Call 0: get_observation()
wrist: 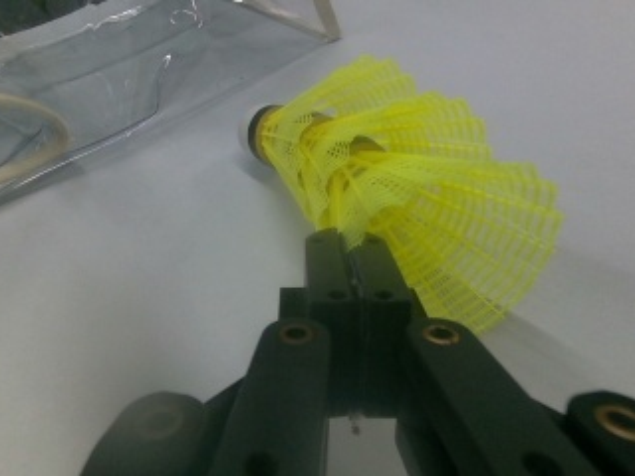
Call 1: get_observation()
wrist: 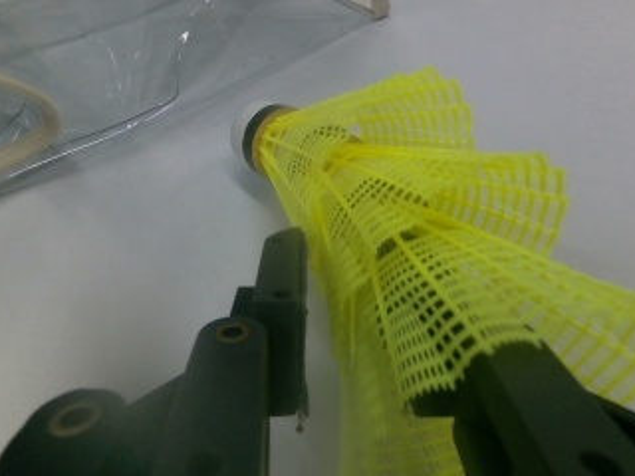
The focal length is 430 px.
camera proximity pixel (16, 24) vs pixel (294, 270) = pixel (294, 270)
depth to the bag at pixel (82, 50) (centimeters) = 23.8
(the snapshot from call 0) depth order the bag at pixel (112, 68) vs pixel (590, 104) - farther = bag at pixel (112, 68)
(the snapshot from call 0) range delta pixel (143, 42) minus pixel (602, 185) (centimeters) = 15.8
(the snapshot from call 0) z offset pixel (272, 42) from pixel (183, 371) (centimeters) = 15.5
